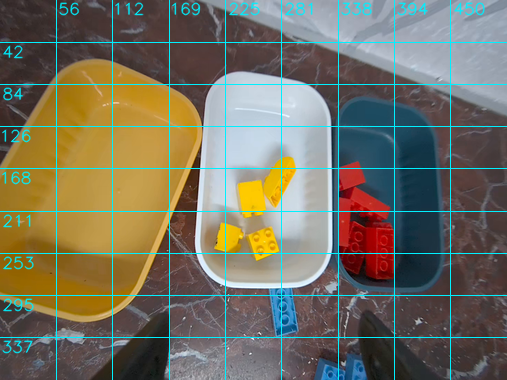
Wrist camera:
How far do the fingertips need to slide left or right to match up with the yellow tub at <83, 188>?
Left 223 millimeters
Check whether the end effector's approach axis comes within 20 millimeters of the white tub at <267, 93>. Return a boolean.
False
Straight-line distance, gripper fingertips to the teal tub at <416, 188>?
367 millimeters
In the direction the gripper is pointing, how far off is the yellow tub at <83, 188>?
206 millimeters
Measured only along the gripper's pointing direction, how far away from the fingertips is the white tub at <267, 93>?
289 millimeters
